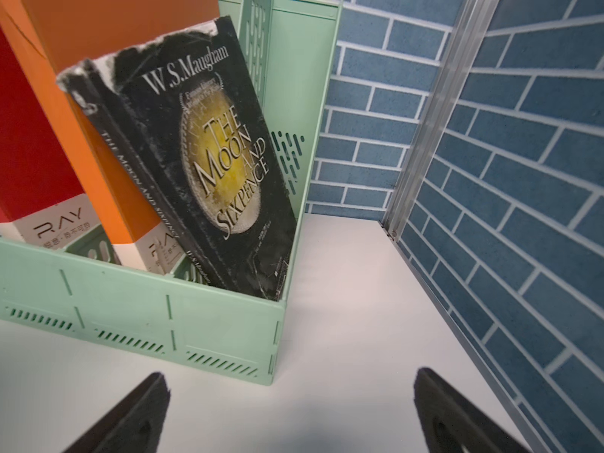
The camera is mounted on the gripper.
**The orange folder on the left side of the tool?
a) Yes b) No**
a)

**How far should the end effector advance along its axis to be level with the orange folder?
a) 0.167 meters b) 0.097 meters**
b)

